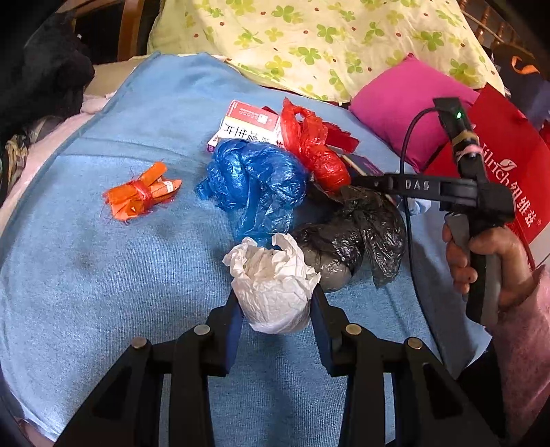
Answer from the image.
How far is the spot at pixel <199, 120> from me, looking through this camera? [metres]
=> 0.280 m
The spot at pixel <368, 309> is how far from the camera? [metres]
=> 0.159 m
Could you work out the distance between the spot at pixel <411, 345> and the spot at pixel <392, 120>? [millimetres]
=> 570 mm
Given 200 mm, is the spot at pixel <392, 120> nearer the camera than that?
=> no
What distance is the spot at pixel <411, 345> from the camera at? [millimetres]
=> 60 mm
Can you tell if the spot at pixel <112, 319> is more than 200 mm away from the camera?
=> no
